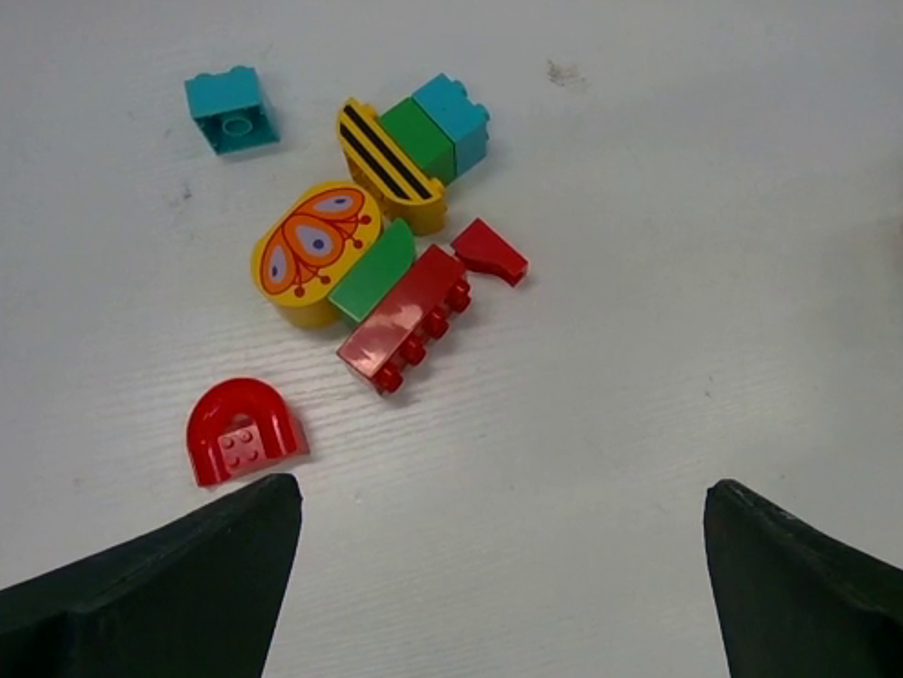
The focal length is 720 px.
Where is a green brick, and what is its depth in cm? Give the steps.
Position in the image: (373, 276)
Edge pixels: (340, 313), (412, 232)
Span in pixels = sqrt((412 - 340)^2 + (313 - 232)^2) = 108 px
Actual span: about 4.6 cm
Depth = focal length * actual span / span in pixels = 720 * 4.6 / 108 = 30.7 cm
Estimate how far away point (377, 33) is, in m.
0.359
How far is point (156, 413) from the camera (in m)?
0.315
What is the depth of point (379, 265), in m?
0.301
